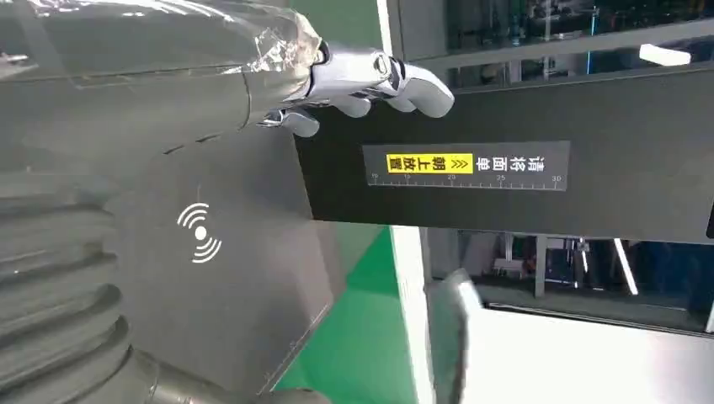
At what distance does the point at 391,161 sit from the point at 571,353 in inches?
110.42

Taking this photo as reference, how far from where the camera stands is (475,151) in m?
0.358

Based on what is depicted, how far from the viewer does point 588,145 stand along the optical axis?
1.029 feet

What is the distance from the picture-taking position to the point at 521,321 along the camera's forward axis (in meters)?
2.635

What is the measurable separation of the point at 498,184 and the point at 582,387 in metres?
2.939

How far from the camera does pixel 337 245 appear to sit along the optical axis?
1.861 ft

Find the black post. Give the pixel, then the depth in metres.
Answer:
(505,161), 0.350 metres

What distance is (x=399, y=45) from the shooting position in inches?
93.43

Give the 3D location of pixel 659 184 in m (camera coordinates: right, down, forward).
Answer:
(0.253, -0.016, 0.303)

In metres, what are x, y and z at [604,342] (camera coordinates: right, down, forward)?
(1.642, 0.944, 2.411)

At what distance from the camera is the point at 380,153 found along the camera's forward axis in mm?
402

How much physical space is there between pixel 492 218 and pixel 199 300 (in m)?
0.298

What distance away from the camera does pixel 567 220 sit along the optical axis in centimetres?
34.9

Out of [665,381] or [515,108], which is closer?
[515,108]

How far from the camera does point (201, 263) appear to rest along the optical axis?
0.322 meters

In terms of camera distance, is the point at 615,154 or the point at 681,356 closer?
the point at 615,154

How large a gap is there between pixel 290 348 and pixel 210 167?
25.0cm

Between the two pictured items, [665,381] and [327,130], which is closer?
[327,130]
